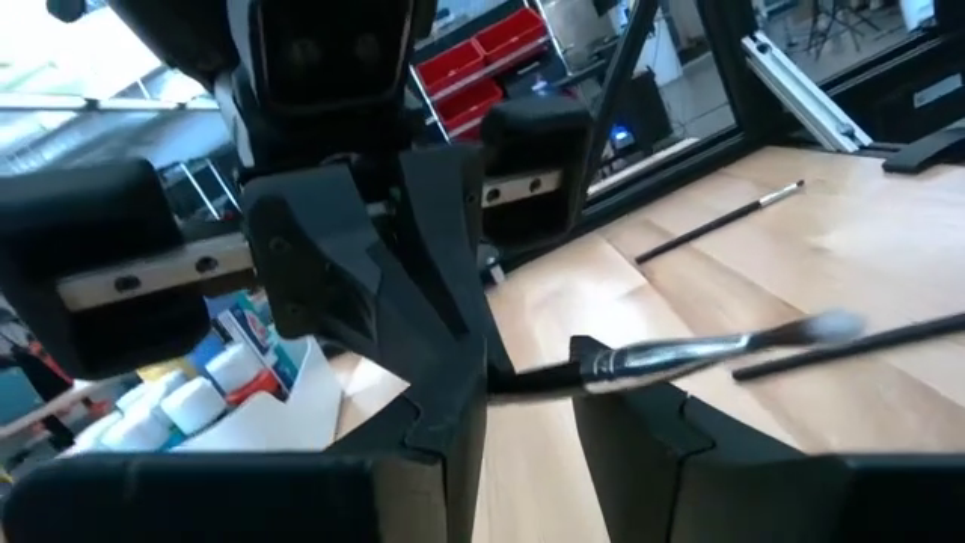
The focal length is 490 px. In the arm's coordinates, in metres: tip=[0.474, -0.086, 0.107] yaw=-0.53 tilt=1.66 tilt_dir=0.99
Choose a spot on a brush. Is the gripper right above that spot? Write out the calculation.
Brush: at (600, 370)
Going straight down, the gripper lands: below the image
Offset right in the image ~ 0.012 m
Offset up in the image ~ -0.024 m (measured parallel to the ground, though from here the point appears above the landing spot)
Image right, in the arm's axes = (cos(yaw), sin(yaw)) = (cos(-0.53), sin(-0.53)) = (0.863, -0.506)
Image up, in the arm's axes = (-sin(yaw), cos(yaw)) = (0.506, 0.863)
Move = offset right * image right + offset up * image up = 0.012 * (0.863, -0.506) + (-0.024) * (0.506, 0.863) = (-0.002, -0.027) m
Target = tip + move = (0.474, -0.086) + (-0.002, -0.027) = (0.472, -0.113) m
Length of the move = sqrt((-0.002)**2 + (-0.027)**2) = 0.027 m
Lined up (within 0.02 m)? 0.027 >= 0.02, so no
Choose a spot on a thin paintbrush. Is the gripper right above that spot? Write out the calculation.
Thin paintbrush: at (775, 196)
Going straight down, the gripper lands: below the image
Offset right in the image ~ 0.202 m
Offset up in the image ~ 0.286 m
Image right, in the arm's axes = (cos(yaw), sin(yaw)) = (cos(-0.53), sin(-0.53)) = (0.863, -0.506)
Image up, in the arm's axes = (-sin(yaw), cos(yaw)) = (0.506, 0.863)
Move = offset right * image right + offset up * image up = 0.202 * (0.863, -0.506) + 0.286 * (0.506, 0.863) = (0.319, 0.145) m
Target = tip + move = (0.474, -0.086) + (0.319, 0.145) = (0.793, 0.059) m
Length of the move = sqrt(0.319**2 + 0.145**2) = 0.350 m
Lined up (within 0.02 m)? 0.350 >= 0.02, so no
